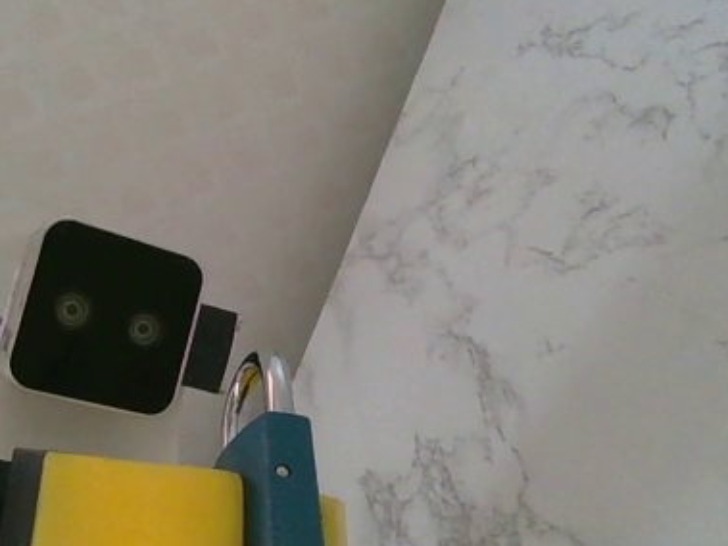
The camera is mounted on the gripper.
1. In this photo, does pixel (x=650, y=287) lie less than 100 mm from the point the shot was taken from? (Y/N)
N
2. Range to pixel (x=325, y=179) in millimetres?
About 647 mm.
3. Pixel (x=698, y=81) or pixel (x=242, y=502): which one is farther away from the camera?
The farther one is pixel (x=698, y=81).
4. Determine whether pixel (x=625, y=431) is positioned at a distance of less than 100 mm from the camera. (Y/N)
N
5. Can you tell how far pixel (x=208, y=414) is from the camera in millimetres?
628 mm or so.
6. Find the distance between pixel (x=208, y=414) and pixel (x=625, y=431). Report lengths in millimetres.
Somewhere around 424 mm.
